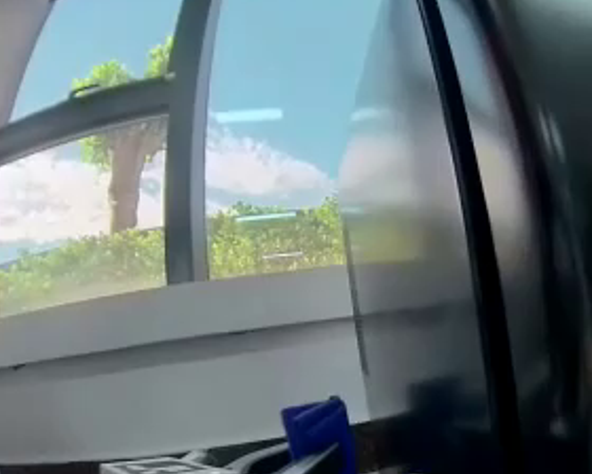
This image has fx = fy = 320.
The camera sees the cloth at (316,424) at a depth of 25.6 cm.
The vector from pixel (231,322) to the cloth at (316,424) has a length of 31.5 cm.
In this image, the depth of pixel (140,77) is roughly 109.7 cm.
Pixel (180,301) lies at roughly 55.7 cm from the camera.
